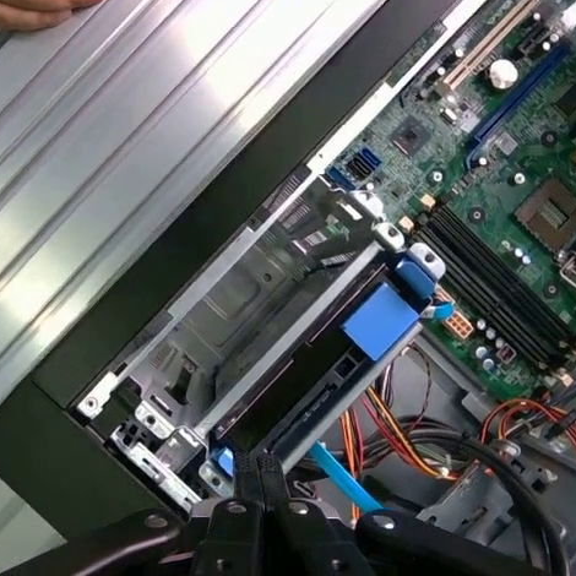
Quick one: depth of the processor chip located at (552, 213)? -> ~33.8 cm
open gripper how much for the processor chip located at (552, 213)? -> ~4.2 cm
